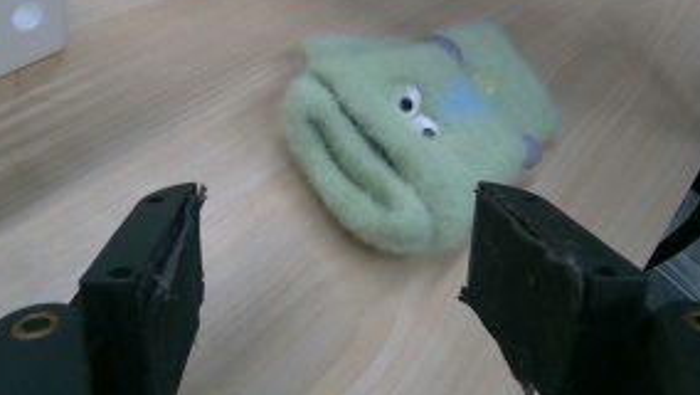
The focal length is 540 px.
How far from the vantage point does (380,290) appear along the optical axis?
0.163m

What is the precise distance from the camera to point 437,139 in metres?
0.171

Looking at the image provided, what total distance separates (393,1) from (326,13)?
38 mm

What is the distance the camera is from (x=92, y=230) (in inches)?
5.42

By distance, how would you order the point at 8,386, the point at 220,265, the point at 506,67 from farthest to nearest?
the point at 506,67 > the point at 220,265 > the point at 8,386

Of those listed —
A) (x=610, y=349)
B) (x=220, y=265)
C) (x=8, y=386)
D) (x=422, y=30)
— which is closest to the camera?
(x=8, y=386)

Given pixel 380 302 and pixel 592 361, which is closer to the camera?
pixel 592 361

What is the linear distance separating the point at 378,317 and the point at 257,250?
0.040m

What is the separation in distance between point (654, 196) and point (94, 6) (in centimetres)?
23.3

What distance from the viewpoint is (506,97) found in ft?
0.674

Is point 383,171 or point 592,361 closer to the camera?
point 592,361

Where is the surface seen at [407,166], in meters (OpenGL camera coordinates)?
(0.017, 0.009, -0.162)

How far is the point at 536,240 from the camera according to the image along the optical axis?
0.267ft

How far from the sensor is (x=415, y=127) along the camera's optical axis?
6.65 inches

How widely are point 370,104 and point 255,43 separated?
2.35 inches

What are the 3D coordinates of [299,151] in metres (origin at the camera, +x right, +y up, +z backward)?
(-0.016, 0.014, -0.168)

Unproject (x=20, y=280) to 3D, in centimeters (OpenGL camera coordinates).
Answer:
(-8.1, -2.1, -12.5)

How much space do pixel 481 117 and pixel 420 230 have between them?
0.051m

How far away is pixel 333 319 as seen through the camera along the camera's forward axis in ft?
0.499

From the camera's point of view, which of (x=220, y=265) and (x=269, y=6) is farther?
(x=269, y=6)

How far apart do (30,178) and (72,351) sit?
99 millimetres

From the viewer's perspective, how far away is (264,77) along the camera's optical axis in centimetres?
19.0

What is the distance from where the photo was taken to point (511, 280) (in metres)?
0.088
